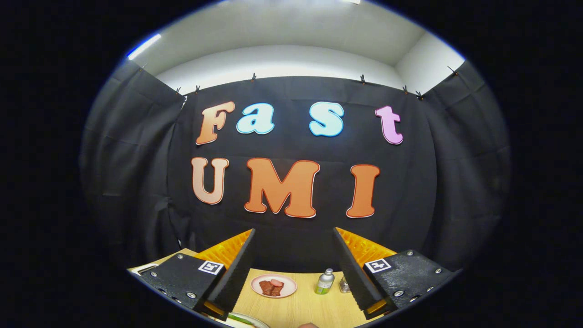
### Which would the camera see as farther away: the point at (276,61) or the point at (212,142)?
Farther: the point at (276,61)

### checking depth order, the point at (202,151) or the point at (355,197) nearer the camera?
Looks like the point at (355,197).

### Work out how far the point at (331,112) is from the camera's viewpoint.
75.4 centimeters from the camera.

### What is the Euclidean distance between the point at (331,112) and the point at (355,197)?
About 53.0 centimeters, straight-line.

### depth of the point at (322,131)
About 73.5 centimeters.

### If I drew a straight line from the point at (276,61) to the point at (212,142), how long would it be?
Just about 97.1 centimeters.

